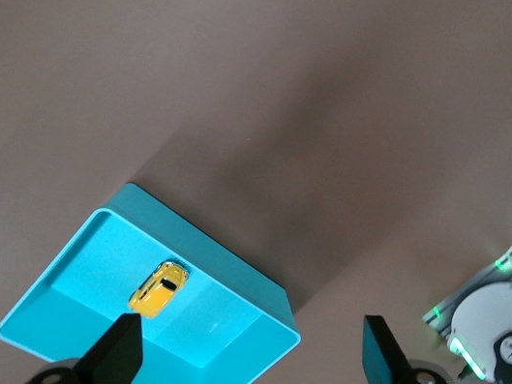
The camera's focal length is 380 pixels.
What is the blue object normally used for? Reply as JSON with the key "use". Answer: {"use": "holding or storing things"}
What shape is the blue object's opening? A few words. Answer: Rectangular, with rounded corners
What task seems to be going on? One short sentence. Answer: A gripper seems to be putting a toy car into a bin or taking it out.
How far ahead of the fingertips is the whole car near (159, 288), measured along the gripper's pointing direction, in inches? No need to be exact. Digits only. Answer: 14
